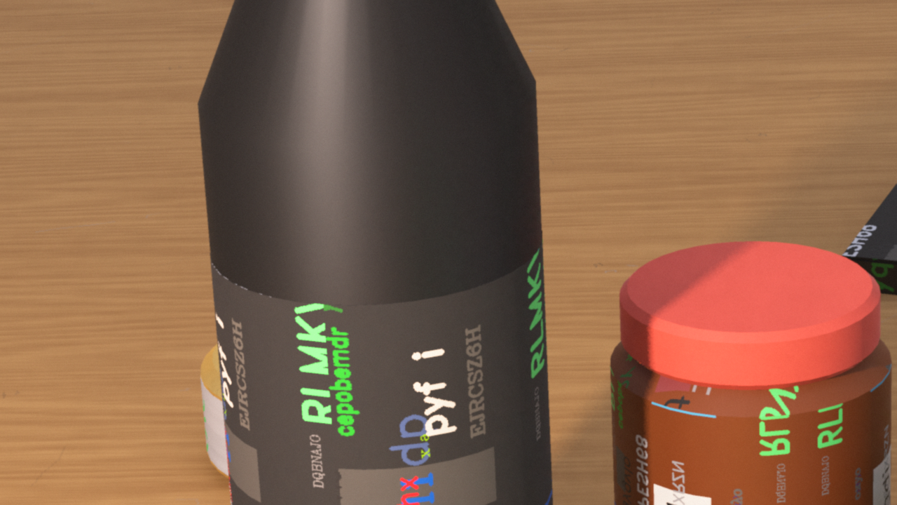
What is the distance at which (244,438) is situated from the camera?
64.8 centimetres

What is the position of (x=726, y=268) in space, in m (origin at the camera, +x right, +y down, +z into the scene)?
(0.070, 0.004, 0.722)

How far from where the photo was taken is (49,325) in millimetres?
1015

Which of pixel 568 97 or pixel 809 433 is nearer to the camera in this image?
pixel 809 433

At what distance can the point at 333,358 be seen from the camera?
2.047 ft

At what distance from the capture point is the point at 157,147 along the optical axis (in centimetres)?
119.2

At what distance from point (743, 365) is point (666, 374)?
0.02 metres

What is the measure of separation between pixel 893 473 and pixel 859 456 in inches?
6.88

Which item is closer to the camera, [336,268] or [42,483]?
[336,268]

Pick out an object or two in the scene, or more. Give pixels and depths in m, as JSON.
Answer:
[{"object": "jar", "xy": [751, 380], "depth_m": 0.685}]

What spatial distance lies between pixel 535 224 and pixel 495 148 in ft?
0.09

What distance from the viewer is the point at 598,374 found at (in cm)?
95.1

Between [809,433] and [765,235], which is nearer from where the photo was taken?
[809,433]

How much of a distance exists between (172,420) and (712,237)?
0.24 meters

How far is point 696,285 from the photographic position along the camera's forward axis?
71.2cm

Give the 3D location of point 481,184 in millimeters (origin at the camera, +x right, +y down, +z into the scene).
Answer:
(7, -15, 618)

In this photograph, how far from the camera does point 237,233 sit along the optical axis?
627mm

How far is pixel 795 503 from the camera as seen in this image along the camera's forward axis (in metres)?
0.69
